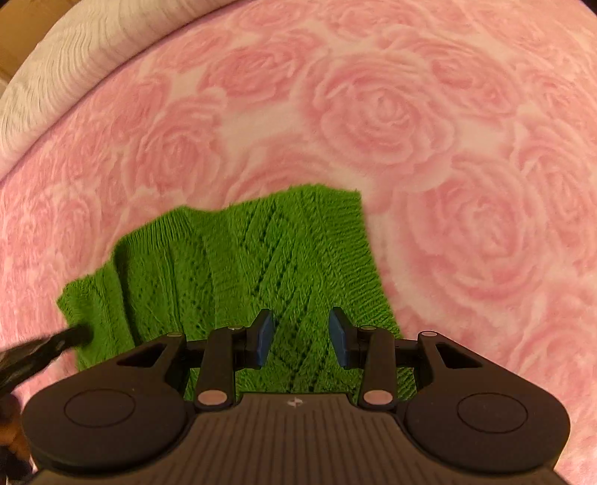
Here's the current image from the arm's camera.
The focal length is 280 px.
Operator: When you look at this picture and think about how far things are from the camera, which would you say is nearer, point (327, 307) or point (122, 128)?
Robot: point (327, 307)
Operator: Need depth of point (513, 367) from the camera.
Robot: roughly 5.3 inches
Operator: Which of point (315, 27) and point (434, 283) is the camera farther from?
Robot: point (315, 27)
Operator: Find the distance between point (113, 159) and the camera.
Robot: roughly 10.9 inches
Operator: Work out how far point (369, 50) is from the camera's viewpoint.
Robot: roughly 8.5 inches
